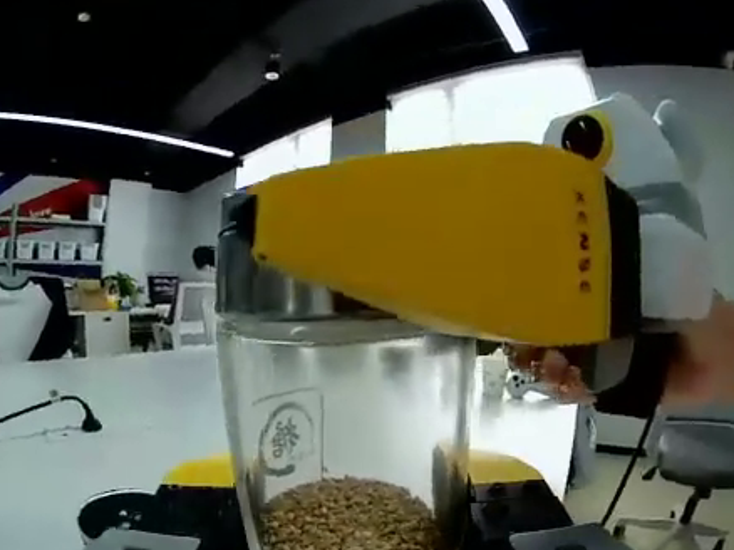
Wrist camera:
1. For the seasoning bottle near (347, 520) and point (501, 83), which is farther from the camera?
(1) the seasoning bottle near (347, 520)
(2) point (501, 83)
2
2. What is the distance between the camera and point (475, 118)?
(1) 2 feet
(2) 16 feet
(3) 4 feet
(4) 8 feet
4
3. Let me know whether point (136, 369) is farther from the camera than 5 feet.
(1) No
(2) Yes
1
